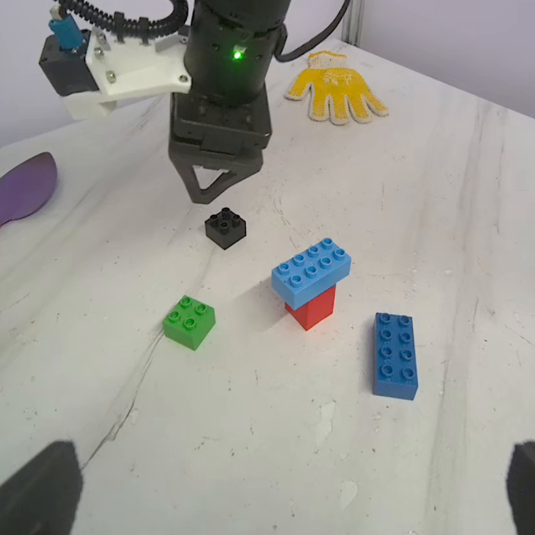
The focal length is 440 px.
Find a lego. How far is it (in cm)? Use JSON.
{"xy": [395, 328], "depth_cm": 38.0}
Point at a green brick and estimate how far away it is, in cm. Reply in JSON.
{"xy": [191, 320], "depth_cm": 37.4}
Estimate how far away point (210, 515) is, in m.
0.284
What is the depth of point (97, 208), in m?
0.501
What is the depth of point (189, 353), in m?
0.371
